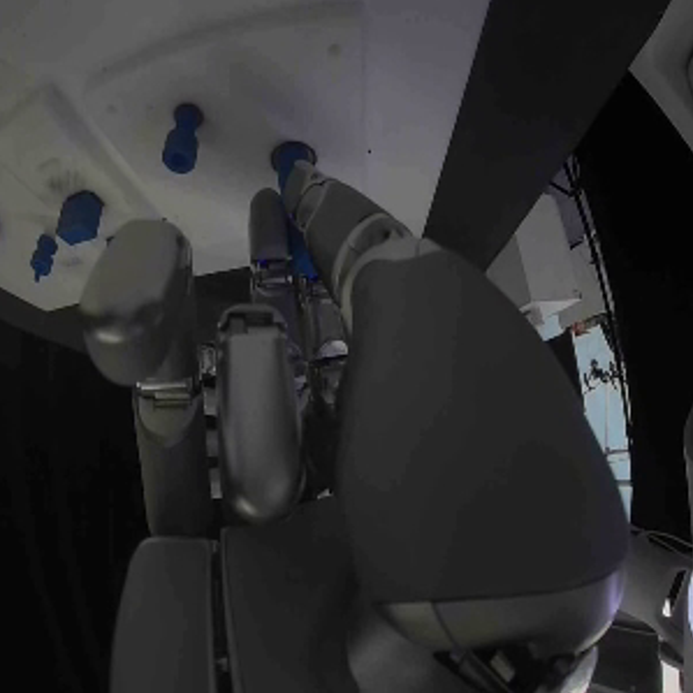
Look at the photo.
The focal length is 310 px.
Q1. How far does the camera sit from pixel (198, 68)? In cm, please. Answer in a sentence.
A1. The camera sees pixel (198, 68) at a depth of 8.9 centimetres.

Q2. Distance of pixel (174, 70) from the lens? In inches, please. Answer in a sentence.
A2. The range from the camera to pixel (174, 70) is 3.4 inches.

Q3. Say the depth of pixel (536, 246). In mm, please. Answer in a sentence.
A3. Pixel (536, 246) sits 1427 millimetres from the camera.

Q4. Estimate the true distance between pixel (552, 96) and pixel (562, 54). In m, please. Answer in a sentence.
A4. Pixel (552, 96) and pixel (562, 54) sit about 0.025 metres from each other.

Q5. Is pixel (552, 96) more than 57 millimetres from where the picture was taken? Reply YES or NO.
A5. YES

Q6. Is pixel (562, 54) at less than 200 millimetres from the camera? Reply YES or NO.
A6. YES

